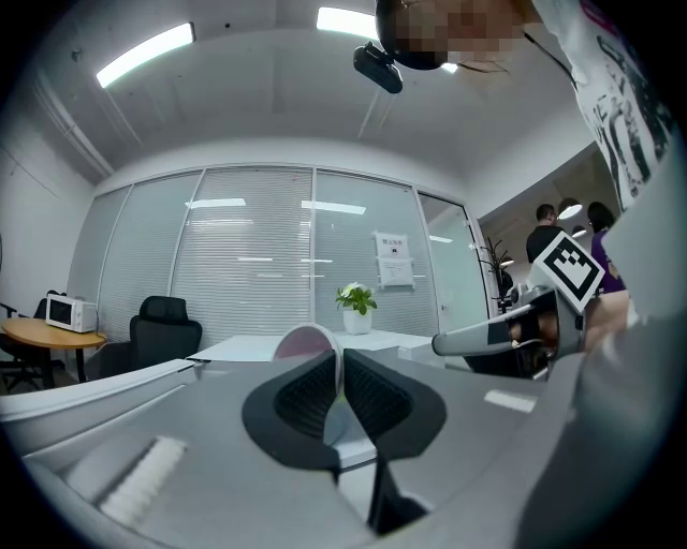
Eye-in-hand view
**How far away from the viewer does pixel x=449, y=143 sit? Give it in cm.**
205 centimeters

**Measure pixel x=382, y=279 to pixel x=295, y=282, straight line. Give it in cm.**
67 centimeters

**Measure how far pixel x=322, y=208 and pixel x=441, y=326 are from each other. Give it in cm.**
148 centimeters

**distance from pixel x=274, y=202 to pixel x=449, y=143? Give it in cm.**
305 centimeters

